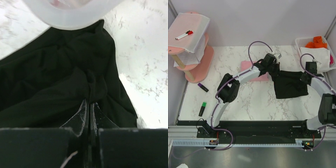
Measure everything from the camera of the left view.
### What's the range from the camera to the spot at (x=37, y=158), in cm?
roughly 3.1 centimetres

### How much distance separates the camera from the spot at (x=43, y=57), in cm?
roughly 21.0 centimetres

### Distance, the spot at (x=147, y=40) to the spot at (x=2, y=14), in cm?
roughly 22.4 centimetres

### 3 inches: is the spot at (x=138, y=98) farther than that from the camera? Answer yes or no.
yes

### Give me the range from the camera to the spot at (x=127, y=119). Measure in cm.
roughly 19.9 centimetres

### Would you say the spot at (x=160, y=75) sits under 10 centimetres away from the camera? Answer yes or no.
no

